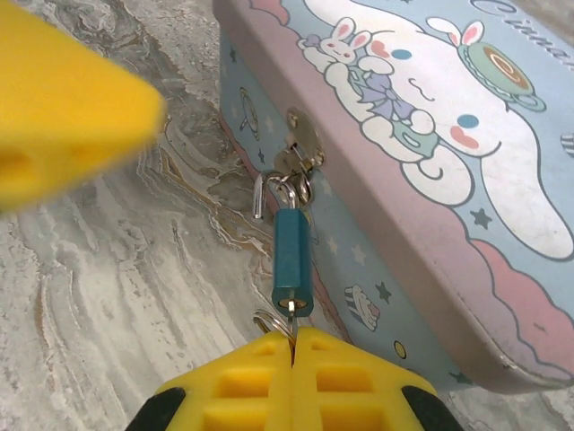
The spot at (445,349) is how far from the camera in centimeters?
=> 8.2cm
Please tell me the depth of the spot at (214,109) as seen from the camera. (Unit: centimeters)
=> 19.8cm
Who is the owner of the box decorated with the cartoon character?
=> The photo cannot show that.
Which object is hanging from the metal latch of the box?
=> A small padlock.
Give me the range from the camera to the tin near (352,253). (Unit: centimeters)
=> 11.1cm
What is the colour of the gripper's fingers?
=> Yellow.
